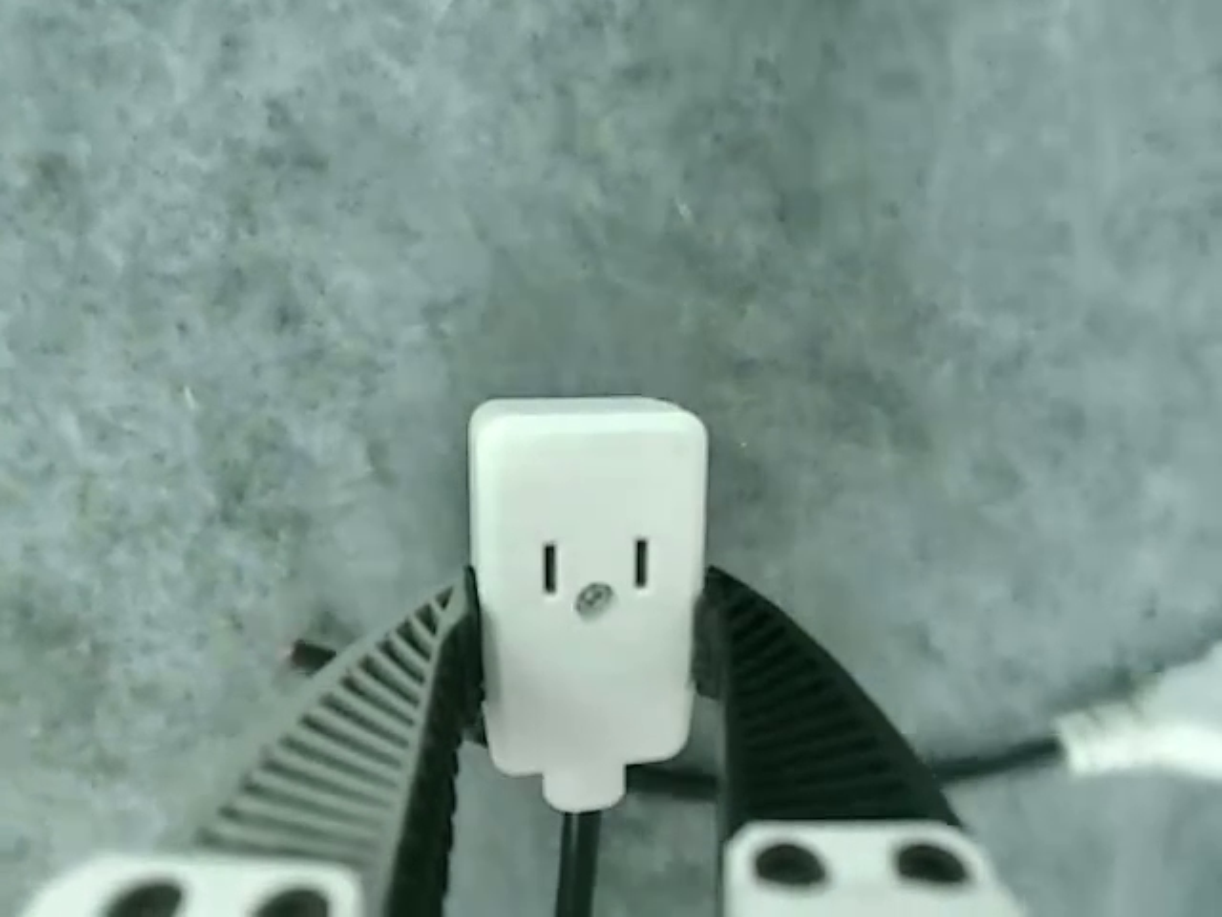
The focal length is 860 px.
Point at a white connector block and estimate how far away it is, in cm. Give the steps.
Position in the image: (587, 486)
Edges: (482, 604), (694, 604)
Size in the image = 694 - 482 = 212 px
Real size ≈ 2.8 cm
Depth = focal length * real size / size in the image = 860 * 2.8 / 212 = 11.4 cm
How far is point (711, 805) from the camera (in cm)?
14.0
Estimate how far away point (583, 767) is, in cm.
11.6
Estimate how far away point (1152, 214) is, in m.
0.139
